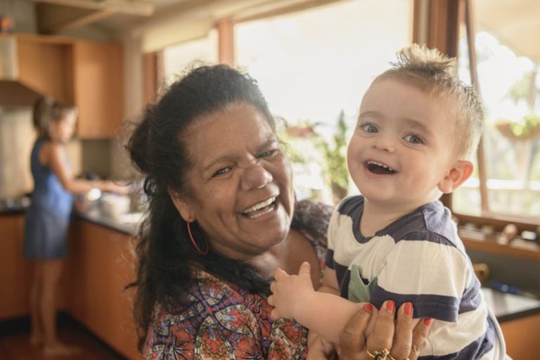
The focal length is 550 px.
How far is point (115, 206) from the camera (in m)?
3.86
